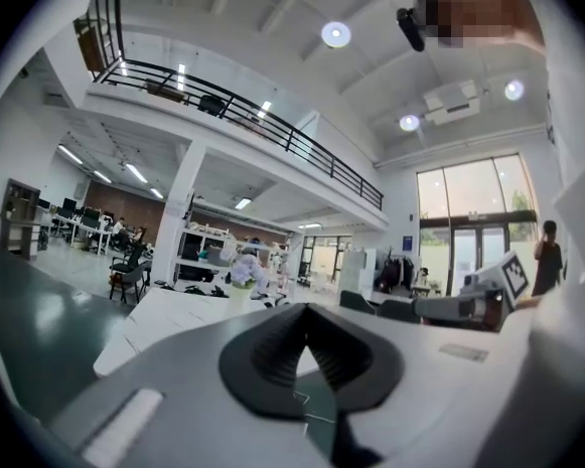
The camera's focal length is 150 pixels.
Q: Estimate how far from the lens the flowers at (246, 269) is. In m, please. Just the number.
A: 0.46
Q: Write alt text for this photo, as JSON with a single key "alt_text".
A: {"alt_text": "Wide-angle view from a gripper of a bright, open workspace with white tables, a vase of pale flowers, desks in the background and a railed upper level"}
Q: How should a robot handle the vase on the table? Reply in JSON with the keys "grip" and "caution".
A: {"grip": "Hold the body of the vase gently and keep it upright", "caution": "Avoid crushing the blooms or tipping the vase over"}
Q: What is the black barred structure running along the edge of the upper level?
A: A railing
